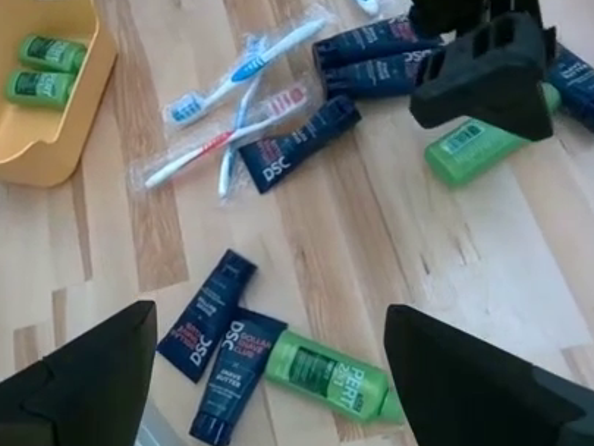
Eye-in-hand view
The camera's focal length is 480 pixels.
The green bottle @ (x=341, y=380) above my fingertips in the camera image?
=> No.
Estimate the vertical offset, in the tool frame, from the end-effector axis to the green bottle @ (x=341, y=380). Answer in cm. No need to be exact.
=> The up/down offset of the green bottle @ (x=341, y=380) from the tool axis, in the tool frame, is 14 cm down.
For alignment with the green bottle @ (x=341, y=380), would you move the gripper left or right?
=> The green bottle @ (x=341, y=380) is positioned to the gripper's right.
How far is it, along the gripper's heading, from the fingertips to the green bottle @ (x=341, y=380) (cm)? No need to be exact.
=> Projected onto the approach axis, the distance from the fingertips to the green bottle @ (x=341, y=380) comes to 17 cm.
